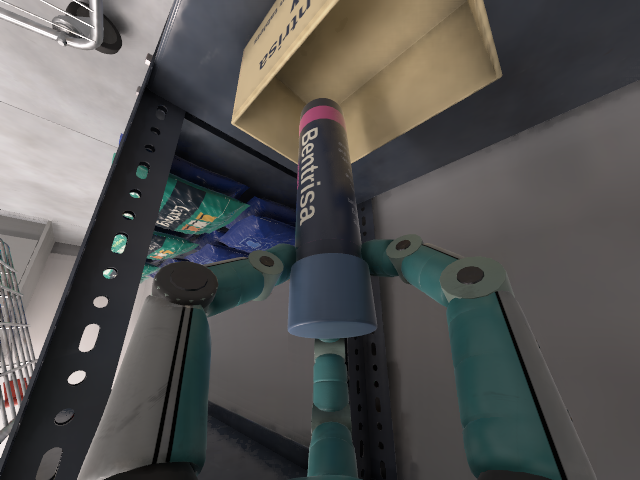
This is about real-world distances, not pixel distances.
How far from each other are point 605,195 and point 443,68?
0.290 m

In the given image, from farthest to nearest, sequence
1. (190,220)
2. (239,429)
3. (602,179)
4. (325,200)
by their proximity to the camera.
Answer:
(239,429)
(190,220)
(602,179)
(325,200)

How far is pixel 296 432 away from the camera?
57.1cm

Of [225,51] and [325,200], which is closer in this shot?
[325,200]

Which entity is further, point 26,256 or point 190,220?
point 26,256

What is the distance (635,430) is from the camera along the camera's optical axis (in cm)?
25.1

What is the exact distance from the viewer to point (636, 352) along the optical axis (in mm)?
263

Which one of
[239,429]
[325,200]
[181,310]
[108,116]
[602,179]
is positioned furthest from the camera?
[108,116]

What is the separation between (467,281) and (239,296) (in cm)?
7.5

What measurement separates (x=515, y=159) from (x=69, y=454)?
63.2cm

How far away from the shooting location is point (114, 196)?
9.85 inches

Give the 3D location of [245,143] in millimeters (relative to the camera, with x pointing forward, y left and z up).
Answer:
(388, 121, 157)

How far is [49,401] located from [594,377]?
542mm

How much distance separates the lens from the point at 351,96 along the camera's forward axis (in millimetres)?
304

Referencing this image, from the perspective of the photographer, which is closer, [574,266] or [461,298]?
[461,298]

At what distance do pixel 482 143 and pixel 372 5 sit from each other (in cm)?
28.1

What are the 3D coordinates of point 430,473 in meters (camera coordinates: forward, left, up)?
(0.366, -0.170, -0.359)

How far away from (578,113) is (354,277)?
484 mm

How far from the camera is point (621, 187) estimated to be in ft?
0.987

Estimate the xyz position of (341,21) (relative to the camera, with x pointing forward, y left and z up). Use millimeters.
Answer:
(234, -21, 214)

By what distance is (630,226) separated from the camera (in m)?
0.288

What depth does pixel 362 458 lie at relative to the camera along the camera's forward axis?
1.299ft

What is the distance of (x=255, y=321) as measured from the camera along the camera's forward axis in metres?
0.819
